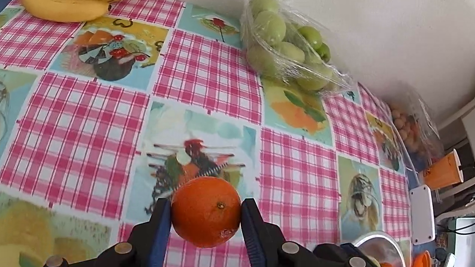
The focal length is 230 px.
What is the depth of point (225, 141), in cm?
23.3
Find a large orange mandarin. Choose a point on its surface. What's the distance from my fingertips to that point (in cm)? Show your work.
Where the fingertips would meet: at (203, 206), depth ≈ 13.1 cm
Large orange mandarin: at (205, 205), depth ≈ 11.0 cm
Forward = object depth − fingertip depth = 11.0 − 13.1 = -2.1 cm
Right of the fingertips ≈ 0.1 cm
Down from the fingertips ≈ -0.6 cm
Total distance = √(forward² + right² + down²) = √((-2.1)² + 0.1² + (-0.6)²) = 2.2 cm
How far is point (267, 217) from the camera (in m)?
0.215
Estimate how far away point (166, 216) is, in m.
0.104
